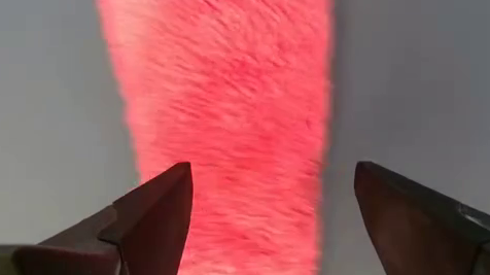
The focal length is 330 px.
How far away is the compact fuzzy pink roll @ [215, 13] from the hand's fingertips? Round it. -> 0.07 m
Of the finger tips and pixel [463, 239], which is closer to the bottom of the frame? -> pixel [463, 239]
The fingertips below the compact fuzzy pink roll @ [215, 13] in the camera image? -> yes
